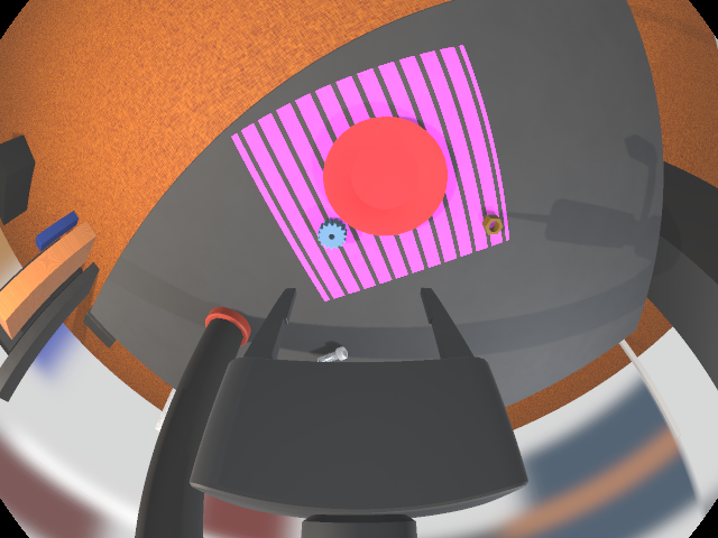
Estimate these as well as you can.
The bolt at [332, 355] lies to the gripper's left.
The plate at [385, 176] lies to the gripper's right.
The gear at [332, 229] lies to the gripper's left.
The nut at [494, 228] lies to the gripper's right.
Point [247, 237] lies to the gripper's left.
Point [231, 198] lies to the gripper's left.
